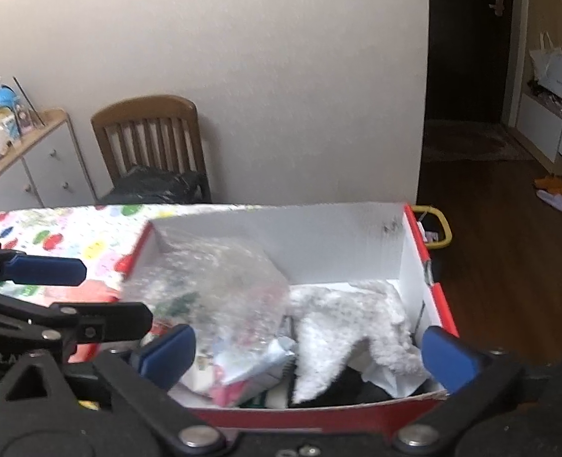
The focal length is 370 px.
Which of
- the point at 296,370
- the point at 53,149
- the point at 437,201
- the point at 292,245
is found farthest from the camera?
the point at 437,201

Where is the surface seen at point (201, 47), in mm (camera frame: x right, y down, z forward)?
(-263, -579, 1074)

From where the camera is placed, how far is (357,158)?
1266 mm

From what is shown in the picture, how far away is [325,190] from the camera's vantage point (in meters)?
1.35

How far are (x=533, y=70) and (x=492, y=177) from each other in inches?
41.21

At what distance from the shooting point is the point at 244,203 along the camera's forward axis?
1.41 m

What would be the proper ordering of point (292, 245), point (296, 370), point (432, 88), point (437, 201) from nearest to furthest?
point (296, 370) < point (292, 245) < point (437, 201) < point (432, 88)

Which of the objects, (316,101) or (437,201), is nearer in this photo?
(316,101)

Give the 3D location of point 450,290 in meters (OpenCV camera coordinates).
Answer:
(0.673, 0.244, 1.356)

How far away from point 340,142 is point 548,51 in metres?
2.12

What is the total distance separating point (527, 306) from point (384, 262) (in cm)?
122.1

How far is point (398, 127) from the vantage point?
118.2 centimetres

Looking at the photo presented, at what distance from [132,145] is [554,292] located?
1.81m

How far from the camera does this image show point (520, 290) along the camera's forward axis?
1.30 metres

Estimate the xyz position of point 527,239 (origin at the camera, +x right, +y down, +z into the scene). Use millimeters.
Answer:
(1201, 47, 1533)

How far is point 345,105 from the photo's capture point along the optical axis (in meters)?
1.16

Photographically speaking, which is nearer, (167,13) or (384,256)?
(384,256)

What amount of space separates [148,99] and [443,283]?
1.31 meters

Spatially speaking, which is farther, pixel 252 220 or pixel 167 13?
pixel 167 13

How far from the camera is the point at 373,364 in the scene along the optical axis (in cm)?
26.1

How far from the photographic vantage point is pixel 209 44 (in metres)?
1.07

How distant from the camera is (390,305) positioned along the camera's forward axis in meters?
0.28

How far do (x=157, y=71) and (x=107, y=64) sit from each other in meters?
0.20
